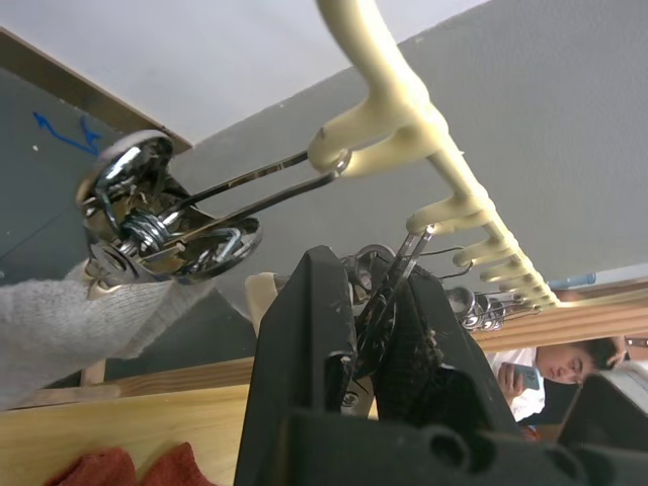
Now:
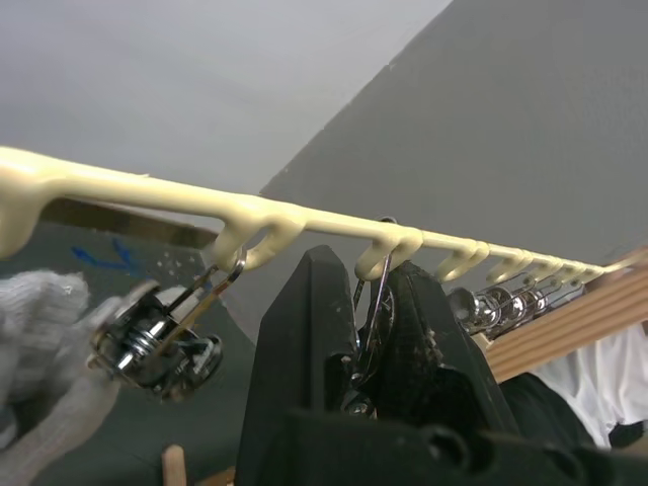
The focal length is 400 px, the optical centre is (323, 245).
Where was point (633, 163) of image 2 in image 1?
[597, 204]
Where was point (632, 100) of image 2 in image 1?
[617, 149]
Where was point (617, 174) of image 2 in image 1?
[580, 209]
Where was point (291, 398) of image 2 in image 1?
on the gripper
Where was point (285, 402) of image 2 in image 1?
on the gripper
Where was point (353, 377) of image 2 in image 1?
on the gripper
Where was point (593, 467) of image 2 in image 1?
on the gripper
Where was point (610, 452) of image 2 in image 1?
on the gripper
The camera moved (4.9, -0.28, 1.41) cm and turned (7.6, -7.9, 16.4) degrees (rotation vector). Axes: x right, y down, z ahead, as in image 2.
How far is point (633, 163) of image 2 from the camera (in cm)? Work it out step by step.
In image 1: (597, 204)
Lens distortion: too large to triangulate
Depth by eye ≈ 55.2 cm
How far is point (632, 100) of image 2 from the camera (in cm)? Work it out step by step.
In image 1: (617, 149)
Lens distortion: too large to triangulate
Depth by eye ≈ 54.2 cm
